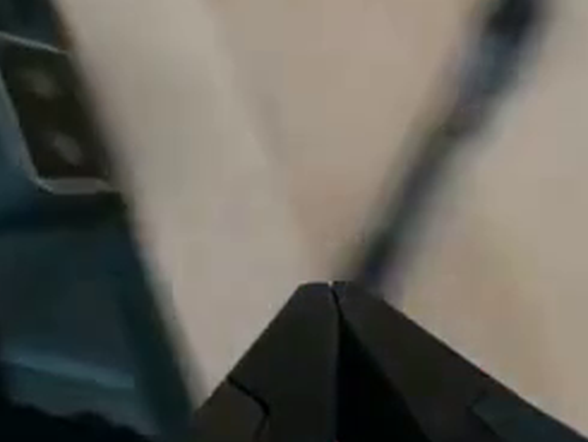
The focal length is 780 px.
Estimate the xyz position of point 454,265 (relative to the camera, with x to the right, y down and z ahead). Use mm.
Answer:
(42, 11, 207)

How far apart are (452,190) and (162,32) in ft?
0.300

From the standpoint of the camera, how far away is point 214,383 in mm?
220

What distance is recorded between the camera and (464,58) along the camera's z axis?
20.4cm

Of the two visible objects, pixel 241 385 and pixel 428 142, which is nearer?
pixel 241 385

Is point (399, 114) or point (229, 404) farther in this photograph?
point (399, 114)

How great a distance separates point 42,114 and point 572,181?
133 millimetres

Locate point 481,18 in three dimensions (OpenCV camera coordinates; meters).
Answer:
(0.048, -0.053, 0.202)

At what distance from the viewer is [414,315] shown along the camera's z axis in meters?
0.210

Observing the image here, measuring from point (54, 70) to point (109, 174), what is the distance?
0.108ft

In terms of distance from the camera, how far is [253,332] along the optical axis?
0.713 feet

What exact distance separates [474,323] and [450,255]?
1.8cm

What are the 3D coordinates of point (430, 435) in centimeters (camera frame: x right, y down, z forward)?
(1.1, 1.8, 6.6)

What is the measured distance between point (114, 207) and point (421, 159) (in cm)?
8.5

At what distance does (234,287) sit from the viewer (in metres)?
0.218

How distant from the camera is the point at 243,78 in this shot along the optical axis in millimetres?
214

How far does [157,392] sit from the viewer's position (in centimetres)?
22.2

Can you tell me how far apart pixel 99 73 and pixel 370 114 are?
0.079m

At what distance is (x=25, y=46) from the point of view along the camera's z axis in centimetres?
18.8

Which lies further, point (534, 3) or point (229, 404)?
point (534, 3)

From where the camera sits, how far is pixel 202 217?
21.8 centimetres
